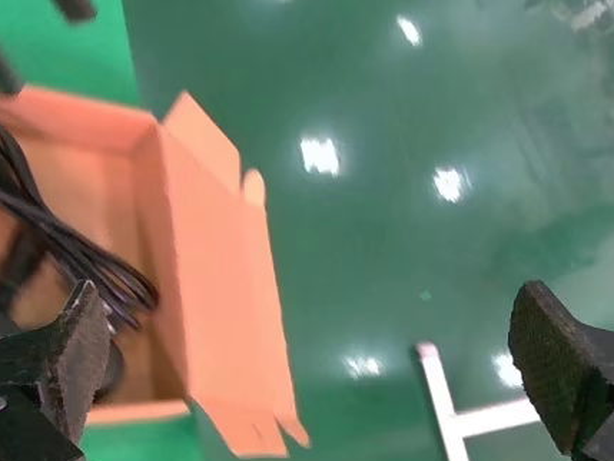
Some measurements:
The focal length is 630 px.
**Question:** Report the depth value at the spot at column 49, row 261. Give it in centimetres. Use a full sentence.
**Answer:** The z-distance from the camera to the spot at column 49, row 261 is 46.1 cm.

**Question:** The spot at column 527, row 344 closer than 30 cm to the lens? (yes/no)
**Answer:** Yes

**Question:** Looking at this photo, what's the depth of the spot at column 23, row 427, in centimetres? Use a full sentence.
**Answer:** The spot at column 23, row 427 sits 8.9 cm from the camera.

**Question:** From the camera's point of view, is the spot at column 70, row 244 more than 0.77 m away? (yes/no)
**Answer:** No

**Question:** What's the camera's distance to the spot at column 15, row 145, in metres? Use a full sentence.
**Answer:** In camera coordinates, the spot at column 15, row 145 has a depth of 0.467 m.

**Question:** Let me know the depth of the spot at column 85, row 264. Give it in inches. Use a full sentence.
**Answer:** The spot at column 85, row 264 is at a depth of 18.4 in.

